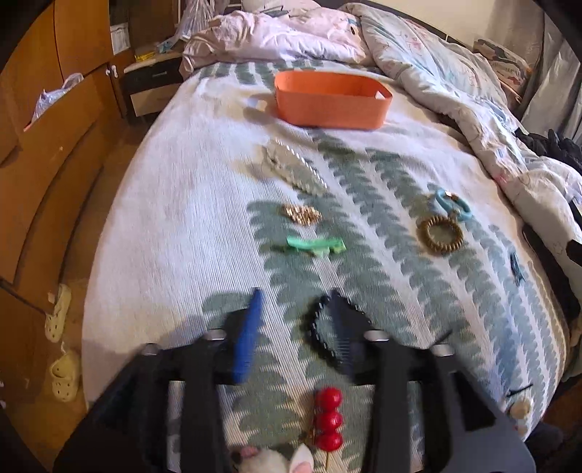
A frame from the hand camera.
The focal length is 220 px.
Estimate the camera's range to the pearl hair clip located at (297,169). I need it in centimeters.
25.7
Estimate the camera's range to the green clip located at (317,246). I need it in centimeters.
21.2
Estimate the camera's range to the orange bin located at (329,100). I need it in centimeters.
29.1
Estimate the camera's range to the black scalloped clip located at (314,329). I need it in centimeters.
16.9
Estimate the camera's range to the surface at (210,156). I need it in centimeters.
26.8
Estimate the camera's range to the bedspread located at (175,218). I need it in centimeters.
21.0
